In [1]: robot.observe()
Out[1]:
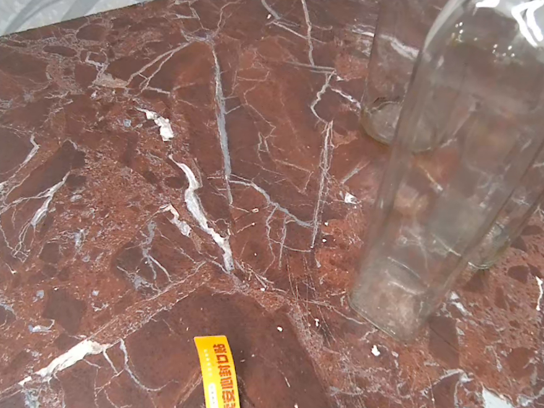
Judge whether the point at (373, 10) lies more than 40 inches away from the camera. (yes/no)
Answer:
No.
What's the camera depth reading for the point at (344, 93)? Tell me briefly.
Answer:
Close to 17.0 inches.
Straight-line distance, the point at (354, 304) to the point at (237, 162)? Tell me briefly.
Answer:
Estimated: 6.3 inches.
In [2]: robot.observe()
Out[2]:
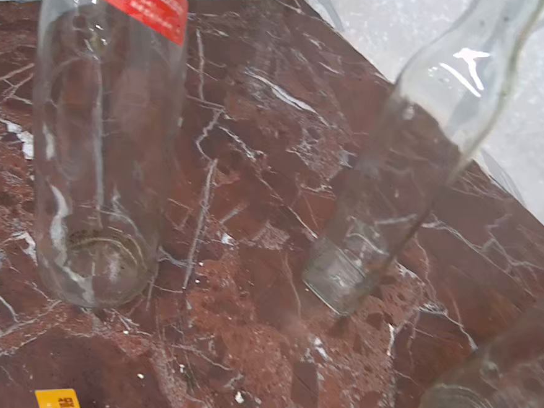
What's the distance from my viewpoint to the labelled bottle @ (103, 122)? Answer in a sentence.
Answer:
The camera is 8.3 inches from the labelled bottle @ (103, 122).
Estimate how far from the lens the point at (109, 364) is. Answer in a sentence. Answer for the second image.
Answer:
The point at (109, 364) sits about 10.5 inches away.
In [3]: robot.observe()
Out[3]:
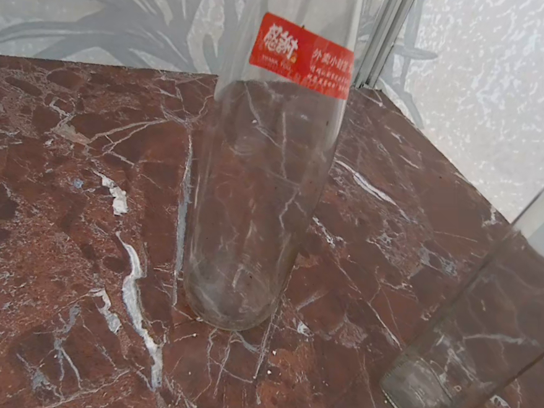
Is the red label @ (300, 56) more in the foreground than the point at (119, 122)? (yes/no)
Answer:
Yes.
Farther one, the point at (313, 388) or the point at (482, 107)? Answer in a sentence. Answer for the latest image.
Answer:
The point at (482, 107) is deeper.
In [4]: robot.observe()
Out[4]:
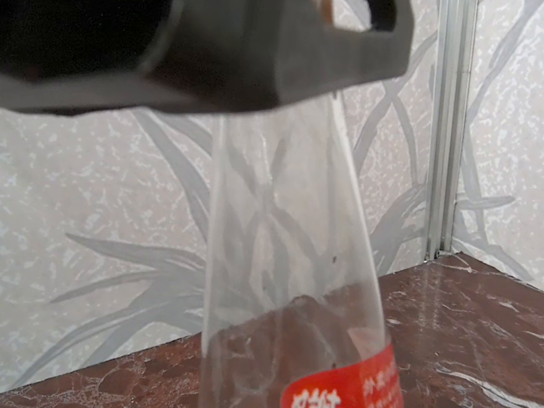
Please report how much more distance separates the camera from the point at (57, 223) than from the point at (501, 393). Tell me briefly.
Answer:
Just about 3.6 inches.
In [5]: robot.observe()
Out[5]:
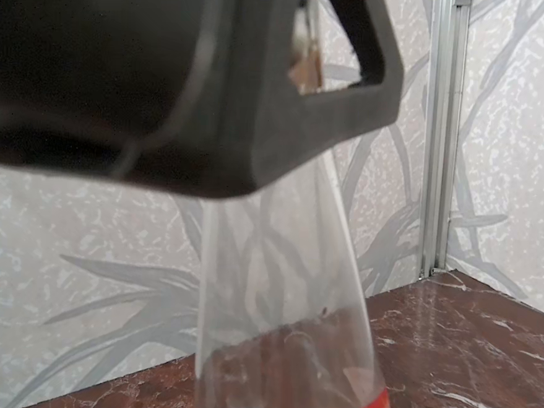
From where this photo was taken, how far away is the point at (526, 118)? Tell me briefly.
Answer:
Close to 20.1 inches.
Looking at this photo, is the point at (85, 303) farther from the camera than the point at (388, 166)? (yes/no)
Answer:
No.
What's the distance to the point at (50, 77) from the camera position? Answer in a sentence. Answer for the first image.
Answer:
It's about 17.5 inches away.
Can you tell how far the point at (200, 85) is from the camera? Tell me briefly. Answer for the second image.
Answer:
Approximately 19.0 inches.
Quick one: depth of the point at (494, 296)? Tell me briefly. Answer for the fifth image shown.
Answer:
Looks like 21.0 inches.
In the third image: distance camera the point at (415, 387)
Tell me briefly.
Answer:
Somewhere near 10.8 inches.
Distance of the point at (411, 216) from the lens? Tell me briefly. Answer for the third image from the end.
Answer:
18.7 inches.
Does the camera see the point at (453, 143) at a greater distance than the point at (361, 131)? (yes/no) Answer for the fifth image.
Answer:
Yes.
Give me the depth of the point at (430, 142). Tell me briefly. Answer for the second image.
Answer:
About 8.8 inches from the camera.
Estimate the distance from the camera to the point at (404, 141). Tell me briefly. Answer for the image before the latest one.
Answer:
23.7 inches or so.
